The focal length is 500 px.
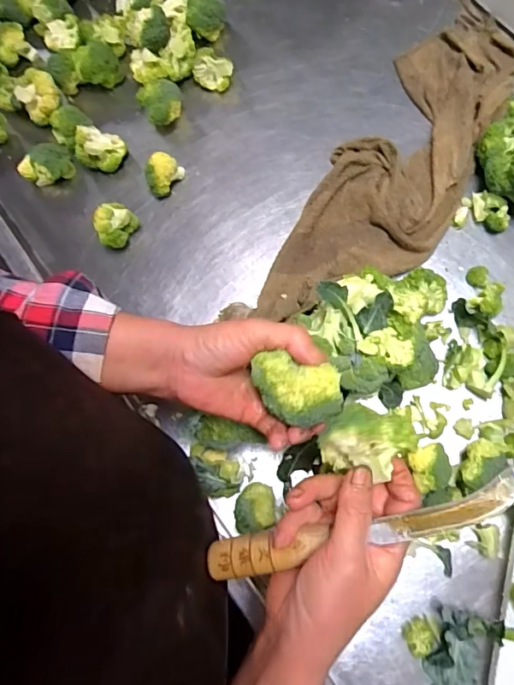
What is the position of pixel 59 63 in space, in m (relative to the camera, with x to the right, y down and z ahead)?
(-0.244, -0.346, 0.605)

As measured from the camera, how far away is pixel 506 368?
0.489 meters

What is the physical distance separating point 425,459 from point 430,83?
1.490 ft

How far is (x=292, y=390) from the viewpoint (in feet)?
1.102

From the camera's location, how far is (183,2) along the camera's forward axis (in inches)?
23.76

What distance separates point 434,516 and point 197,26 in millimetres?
621

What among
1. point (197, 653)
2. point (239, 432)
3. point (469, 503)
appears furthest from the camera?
point (239, 432)

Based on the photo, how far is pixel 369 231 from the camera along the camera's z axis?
1.784ft

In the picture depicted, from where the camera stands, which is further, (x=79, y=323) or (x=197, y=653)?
(x=79, y=323)

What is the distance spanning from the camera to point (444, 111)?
56.5 cm

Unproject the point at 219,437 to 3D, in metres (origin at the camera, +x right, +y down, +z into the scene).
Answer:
(-0.031, 0.080, 0.452)

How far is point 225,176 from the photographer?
0.593 meters

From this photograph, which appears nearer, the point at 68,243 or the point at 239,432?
the point at 239,432

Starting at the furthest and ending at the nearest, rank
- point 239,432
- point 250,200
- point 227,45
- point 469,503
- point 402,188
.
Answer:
1. point 227,45
2. point 250,200
3. point 402,188
4. point 239,432
5. point 469,503

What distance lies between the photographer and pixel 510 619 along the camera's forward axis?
426 mm

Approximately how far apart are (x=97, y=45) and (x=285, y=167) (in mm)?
276

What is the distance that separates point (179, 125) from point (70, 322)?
35.7 centimetres

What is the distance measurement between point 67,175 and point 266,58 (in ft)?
0.967

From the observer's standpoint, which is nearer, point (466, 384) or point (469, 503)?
point (469, 503)

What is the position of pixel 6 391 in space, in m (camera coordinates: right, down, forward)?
(-0.122, 0.022, 0.264)

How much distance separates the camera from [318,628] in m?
0.299

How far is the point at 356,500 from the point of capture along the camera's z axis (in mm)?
318

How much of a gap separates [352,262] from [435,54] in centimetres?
31.6
